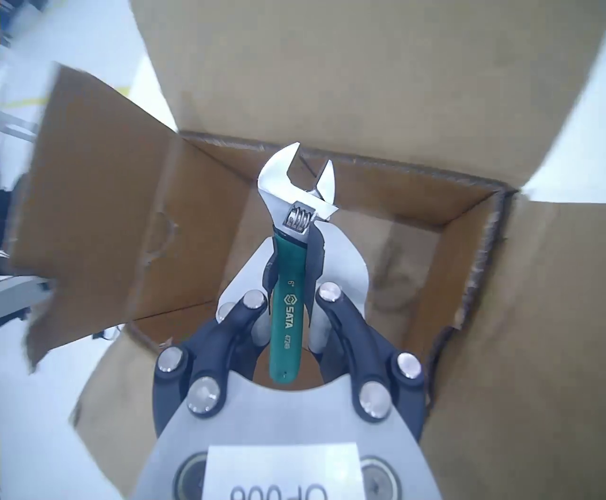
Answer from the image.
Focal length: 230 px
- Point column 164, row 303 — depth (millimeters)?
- 287 mm
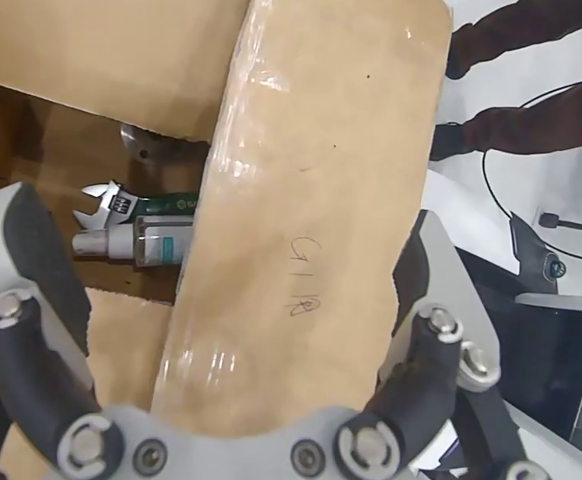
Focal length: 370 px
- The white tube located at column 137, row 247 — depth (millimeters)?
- 272 mm
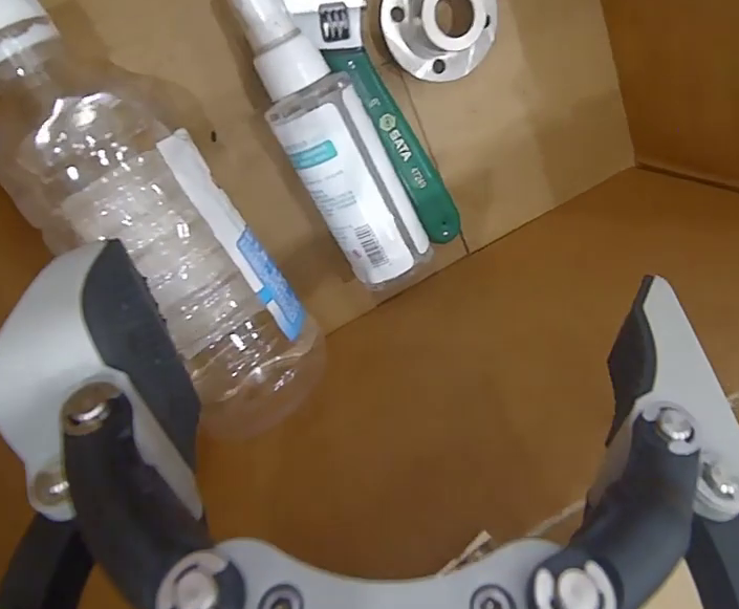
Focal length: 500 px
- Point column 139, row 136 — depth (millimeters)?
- 171 mm
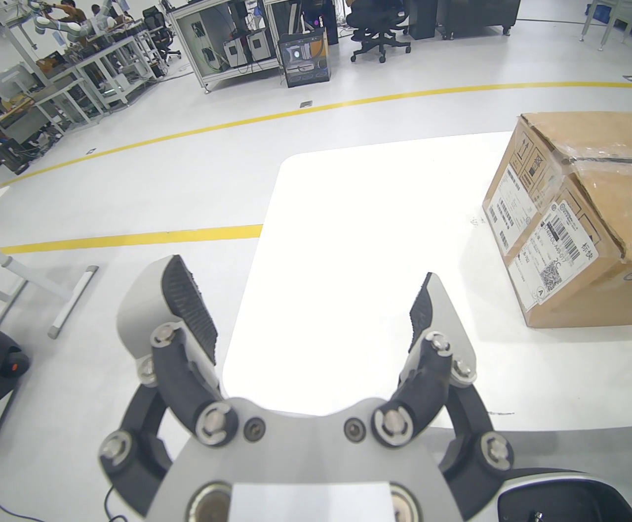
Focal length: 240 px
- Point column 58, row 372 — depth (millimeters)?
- 1076 mm
